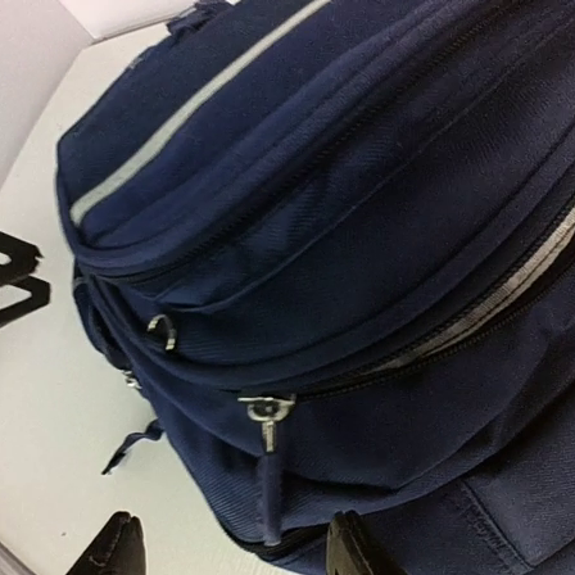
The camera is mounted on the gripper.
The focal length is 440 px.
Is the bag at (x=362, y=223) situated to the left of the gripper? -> nope
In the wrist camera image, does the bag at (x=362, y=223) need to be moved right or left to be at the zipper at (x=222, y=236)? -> left
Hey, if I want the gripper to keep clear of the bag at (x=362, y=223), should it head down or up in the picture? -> down
